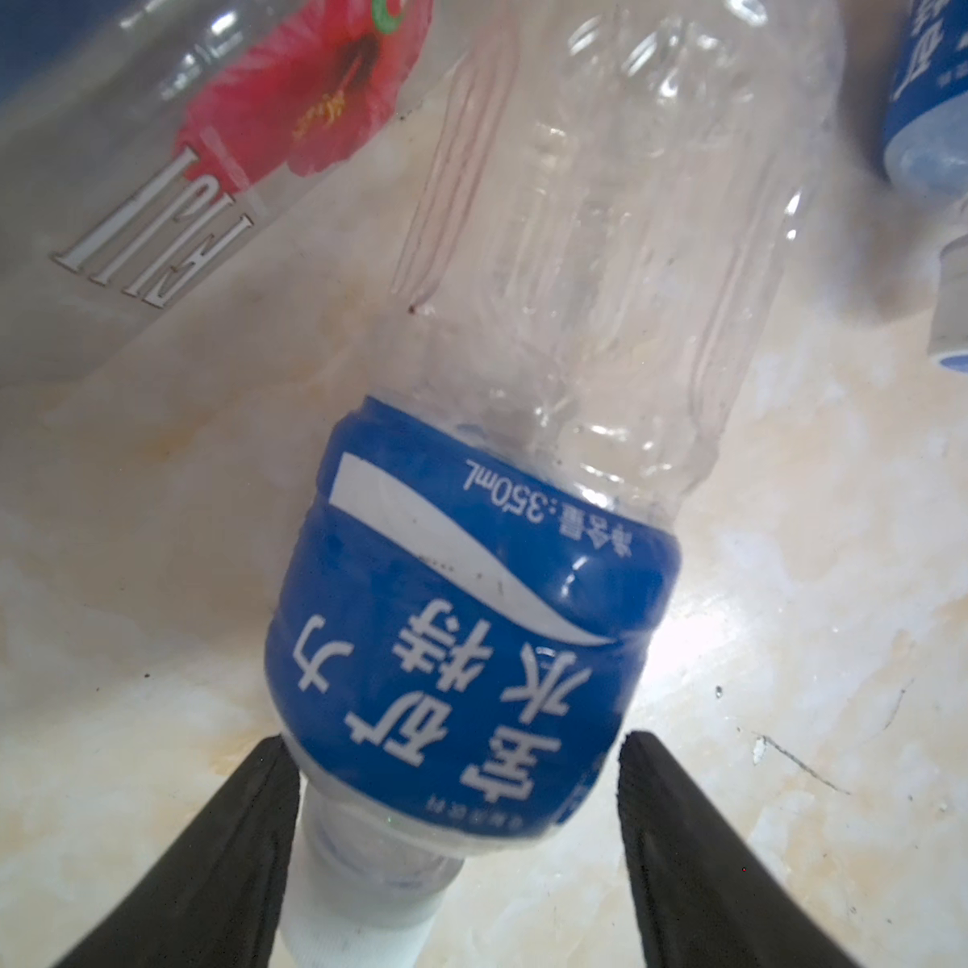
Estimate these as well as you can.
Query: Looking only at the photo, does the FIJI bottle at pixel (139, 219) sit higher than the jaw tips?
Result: yes
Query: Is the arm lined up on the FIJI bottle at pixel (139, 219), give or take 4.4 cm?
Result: no
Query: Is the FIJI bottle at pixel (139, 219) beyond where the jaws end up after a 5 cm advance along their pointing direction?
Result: no
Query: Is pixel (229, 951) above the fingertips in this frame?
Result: no
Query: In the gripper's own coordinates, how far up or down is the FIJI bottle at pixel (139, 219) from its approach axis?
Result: 8.2 cm up
